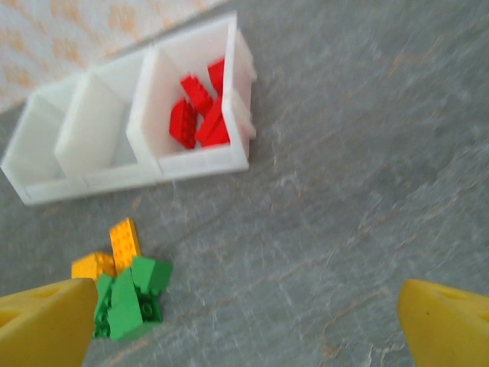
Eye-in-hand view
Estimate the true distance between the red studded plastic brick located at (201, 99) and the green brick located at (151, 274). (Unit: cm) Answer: 21.4
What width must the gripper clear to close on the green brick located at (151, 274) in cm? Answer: 3.9
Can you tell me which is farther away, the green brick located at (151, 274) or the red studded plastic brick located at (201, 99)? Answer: red studded plastic brick
